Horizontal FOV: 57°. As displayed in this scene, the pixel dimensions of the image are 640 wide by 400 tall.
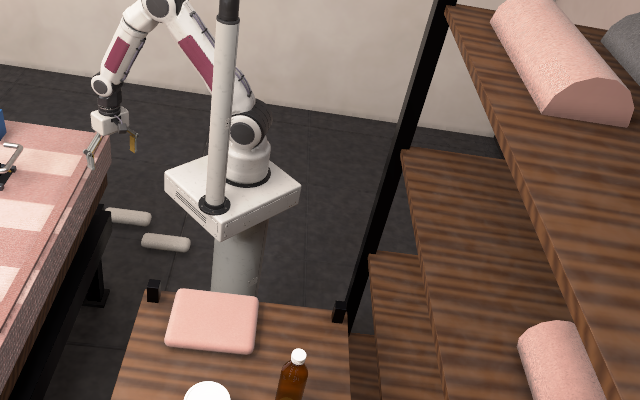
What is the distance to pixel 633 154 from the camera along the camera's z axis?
1.074 meters

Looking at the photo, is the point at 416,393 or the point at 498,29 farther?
the point at 416,393

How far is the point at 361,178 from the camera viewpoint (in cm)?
338.8

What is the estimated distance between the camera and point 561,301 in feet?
4.633

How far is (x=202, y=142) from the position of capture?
11.140 ft

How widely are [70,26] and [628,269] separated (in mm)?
3514

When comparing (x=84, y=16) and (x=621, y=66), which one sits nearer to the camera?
(x=621, y=66)

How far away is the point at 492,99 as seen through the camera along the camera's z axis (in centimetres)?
115.0

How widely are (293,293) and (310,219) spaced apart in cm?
52.3

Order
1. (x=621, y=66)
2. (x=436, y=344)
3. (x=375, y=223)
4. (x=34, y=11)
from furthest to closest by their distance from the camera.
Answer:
(x=34, y=11)
(x=375, y=223)
(x=621, y=66)
(x=436, y=344)

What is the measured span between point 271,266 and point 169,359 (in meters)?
1.329

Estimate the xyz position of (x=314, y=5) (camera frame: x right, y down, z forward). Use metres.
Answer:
(-0.032, -1.142, 3.437)

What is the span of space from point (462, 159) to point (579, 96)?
725 millimetres

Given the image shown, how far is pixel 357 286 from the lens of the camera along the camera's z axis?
2215 mm

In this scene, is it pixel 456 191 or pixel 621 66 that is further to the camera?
pixel 456 191

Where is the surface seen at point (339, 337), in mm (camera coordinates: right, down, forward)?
(51, 363, 1546)

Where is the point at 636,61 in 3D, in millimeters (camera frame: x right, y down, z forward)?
(736, -322, 1362)

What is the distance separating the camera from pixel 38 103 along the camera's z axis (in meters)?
3.418

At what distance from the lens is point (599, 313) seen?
73.6cm

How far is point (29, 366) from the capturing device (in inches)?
64.52

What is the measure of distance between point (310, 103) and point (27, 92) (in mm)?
1718

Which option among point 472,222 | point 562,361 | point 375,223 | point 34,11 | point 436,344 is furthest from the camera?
point 34,11

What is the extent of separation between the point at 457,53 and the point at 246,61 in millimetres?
1312
